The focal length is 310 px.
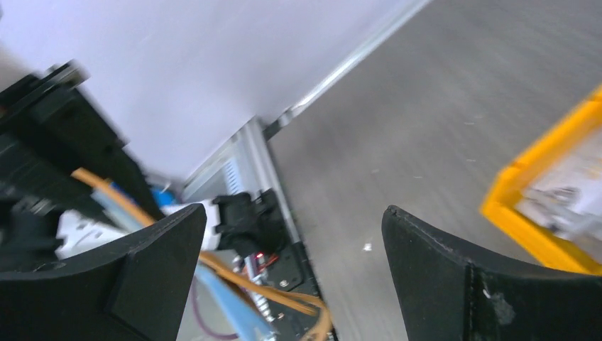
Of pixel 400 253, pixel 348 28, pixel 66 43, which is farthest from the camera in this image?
pixel 348 28

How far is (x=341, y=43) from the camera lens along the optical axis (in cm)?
66.1

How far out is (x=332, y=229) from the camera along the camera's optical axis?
506mm

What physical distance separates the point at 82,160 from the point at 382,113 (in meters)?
0.443

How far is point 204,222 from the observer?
0.149 m

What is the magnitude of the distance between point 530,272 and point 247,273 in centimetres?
56.6

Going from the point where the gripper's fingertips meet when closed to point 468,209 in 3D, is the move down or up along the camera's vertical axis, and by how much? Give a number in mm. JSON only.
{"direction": "down", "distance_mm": 27}

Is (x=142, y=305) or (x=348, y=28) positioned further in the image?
(x=348, y=28)

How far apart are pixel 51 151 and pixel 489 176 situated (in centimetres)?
44.3

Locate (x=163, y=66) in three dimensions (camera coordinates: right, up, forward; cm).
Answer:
(-25.5, 20.6, 58.2)

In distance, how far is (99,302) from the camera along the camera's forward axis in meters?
0.070

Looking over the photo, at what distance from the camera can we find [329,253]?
1.624ft

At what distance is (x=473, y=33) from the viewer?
0.466 m

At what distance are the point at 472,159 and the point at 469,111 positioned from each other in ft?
0.241

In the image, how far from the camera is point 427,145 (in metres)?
0.452

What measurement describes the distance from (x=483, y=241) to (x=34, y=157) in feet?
1.414

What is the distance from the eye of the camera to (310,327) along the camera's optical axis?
471 millimetres

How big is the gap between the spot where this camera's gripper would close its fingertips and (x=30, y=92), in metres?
0.157

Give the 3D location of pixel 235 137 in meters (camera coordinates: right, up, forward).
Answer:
(-0.154, 0.092, 0.764)

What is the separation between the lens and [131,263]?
8.4cm

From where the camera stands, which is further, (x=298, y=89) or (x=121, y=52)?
(x=298, y=89)

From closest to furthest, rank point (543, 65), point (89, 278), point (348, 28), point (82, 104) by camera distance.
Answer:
point (89, 278) < point (82, 104) < point (543, 65) < point (348, 28)

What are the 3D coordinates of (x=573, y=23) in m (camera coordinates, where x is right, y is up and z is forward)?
(0.351, 0.192, 0.387)

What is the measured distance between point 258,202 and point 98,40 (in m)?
0.395

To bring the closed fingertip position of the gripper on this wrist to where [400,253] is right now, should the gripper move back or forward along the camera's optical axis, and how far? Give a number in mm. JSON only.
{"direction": "back", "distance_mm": 27}

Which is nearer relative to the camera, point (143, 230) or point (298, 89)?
point (143, 230)

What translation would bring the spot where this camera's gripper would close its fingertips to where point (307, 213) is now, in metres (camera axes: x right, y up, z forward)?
(0.020, -0.052, 0.401)
